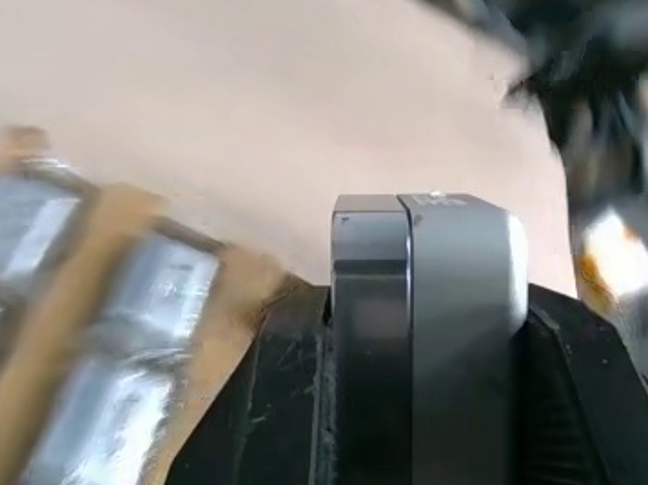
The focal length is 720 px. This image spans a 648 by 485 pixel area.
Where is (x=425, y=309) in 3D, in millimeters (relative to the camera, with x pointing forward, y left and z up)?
(79, -11, -7)

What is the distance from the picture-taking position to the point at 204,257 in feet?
0.701

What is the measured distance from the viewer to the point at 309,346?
75 mm

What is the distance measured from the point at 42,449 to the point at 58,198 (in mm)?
81

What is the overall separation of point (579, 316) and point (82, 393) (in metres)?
0.123

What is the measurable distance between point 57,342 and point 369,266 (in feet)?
0.413

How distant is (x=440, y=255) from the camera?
0.264 ft

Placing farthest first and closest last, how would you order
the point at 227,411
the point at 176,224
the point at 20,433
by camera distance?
the point at 176,224 > the point at 20,433 > the point at 227,411

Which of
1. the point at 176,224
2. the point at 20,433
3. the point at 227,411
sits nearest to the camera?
the point at 227,411

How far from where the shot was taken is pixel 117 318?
183mm

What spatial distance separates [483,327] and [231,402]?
0.029 m

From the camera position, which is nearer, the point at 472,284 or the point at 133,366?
the point at 472,284

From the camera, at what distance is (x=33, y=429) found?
0.541ft

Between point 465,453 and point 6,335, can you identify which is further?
point 6,335

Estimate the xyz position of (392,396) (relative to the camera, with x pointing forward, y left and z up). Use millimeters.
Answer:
(80, -8, -17)

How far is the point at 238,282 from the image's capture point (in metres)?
0.225

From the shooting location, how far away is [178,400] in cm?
18.3

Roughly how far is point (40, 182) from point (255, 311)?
72 mm

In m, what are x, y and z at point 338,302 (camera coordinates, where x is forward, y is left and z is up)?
(0.079, -0.002, -0.007)

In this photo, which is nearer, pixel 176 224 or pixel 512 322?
pixel 512 322

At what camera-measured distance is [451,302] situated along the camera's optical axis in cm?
7.9

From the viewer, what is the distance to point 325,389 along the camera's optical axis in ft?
0.227

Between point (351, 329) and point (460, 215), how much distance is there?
0.019m
